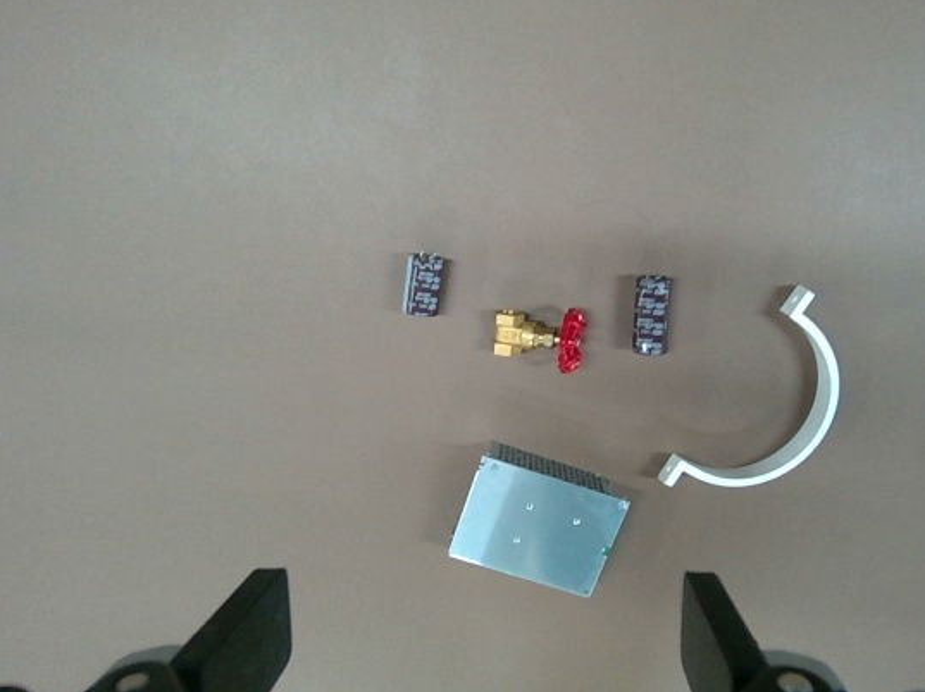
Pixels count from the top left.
| up/down move to align with the red valve handle (tool frame) | up by 3.0 centimeters |
| side shift to align with the metal box at (543, 520) | right by 2.3 centimeters |
| end effector lateral offset to the red valve handle | right by 4.2 centimeters |
| the red valve handle distance to camera | 52.3 centimeters |
| depth at the metal box at (543, 520) | 56.2 centimeters |
